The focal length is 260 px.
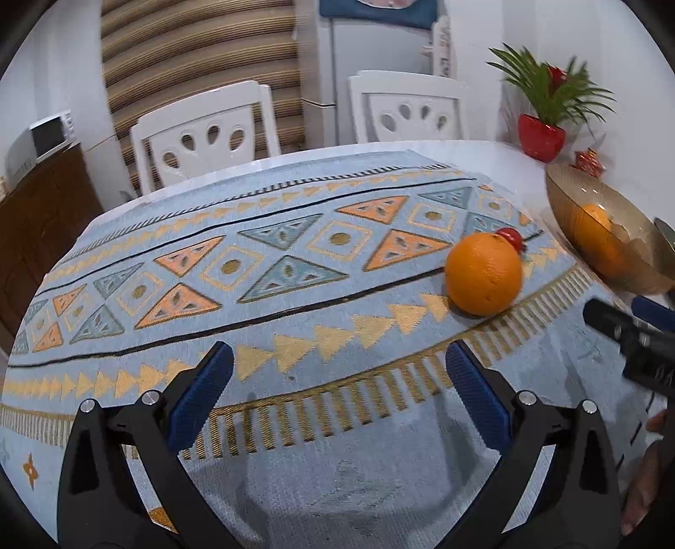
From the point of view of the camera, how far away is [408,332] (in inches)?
6.31

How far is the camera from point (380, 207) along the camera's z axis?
259mm

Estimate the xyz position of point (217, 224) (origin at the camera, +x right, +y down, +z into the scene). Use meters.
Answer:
(-0.128, -0.049, 0.255)

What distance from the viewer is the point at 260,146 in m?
1.519

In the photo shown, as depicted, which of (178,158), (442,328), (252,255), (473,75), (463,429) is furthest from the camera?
(473,75)

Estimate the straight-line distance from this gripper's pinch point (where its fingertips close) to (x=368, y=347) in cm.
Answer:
3.3

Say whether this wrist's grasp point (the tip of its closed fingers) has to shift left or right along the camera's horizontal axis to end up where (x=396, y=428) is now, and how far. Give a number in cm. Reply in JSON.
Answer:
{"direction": "right", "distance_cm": 3.1}

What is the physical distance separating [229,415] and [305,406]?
1.74 inches

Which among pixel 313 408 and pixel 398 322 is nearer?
pixel 313 408

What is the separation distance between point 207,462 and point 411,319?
0.507 ft

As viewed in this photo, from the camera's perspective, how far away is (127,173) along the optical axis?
4.093 feet

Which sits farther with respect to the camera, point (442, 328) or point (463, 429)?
point (442, 328)

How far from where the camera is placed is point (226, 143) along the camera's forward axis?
52.3 cm

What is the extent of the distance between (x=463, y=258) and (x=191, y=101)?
2.086ft

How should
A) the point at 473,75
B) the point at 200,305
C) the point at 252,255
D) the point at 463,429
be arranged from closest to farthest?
the point at 463,429
the point at 200,305
the point at 252,255
the point at 473,75

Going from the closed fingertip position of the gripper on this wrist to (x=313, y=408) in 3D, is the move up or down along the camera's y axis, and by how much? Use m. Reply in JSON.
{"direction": "down", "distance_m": 0.039}

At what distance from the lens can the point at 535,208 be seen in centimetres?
28.7

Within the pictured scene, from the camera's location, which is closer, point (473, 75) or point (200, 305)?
point (200, 305)

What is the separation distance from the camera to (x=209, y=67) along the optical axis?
1.069m

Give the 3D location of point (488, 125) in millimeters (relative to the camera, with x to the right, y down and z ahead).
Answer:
(454, -435, 597)

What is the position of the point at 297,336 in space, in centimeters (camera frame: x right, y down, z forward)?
(-2.6, 4.2, 16.1)

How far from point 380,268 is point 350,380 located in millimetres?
95

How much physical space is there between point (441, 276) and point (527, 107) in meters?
0.781

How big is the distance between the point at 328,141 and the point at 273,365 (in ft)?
3.524

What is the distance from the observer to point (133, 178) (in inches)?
50.96

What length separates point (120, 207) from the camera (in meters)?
0.395

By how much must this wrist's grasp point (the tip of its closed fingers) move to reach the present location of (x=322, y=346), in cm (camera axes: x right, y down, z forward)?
(-0.9, 1.2, 2.5)
